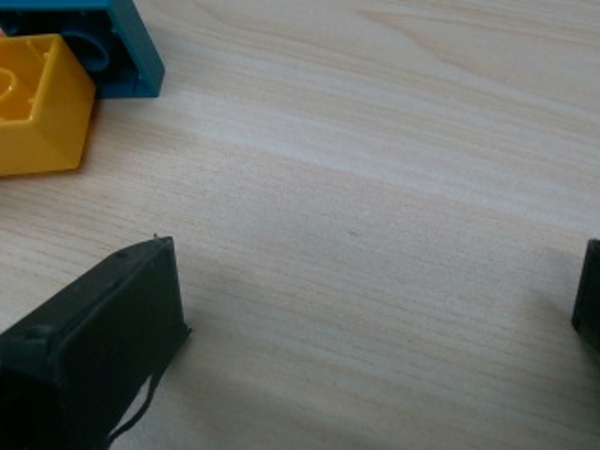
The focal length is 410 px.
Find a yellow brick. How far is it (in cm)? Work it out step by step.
Pixel: (8, 104)
Edge pixels: (14, 38), (22, 173)
Size in the image = √((22 − 14)² + (173 − 38)²) = 135 px
Actual size ≈ 3.5 cm
Distance from the camera = focal length × actual size ÷ size in the image = 410 × 3.5 ÷ 135 = 10.6 cm
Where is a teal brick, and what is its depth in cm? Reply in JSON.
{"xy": [85, 44], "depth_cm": 11.5}
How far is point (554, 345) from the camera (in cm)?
9.4
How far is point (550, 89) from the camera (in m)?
0.131
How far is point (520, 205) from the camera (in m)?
0.111
